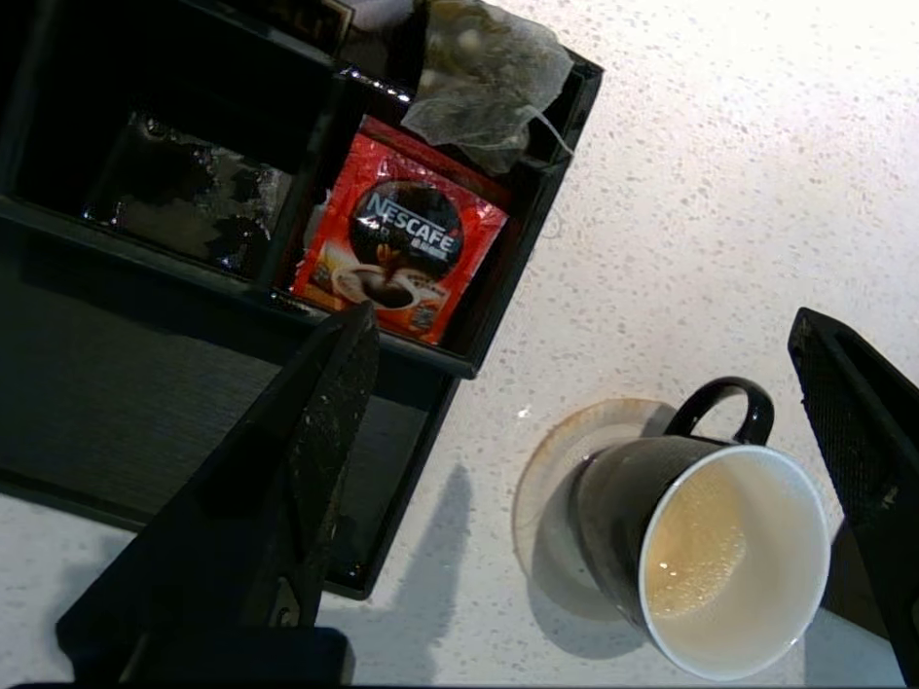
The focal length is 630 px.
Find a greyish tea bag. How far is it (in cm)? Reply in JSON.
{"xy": [485, 87], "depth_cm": 20.7}
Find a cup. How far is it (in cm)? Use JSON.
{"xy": [717, 555], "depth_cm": 28.9}
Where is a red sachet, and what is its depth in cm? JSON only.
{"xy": [401, 249], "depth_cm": 25.4}
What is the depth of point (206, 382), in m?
0.272
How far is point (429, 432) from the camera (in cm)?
30.0
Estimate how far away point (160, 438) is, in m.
0.267
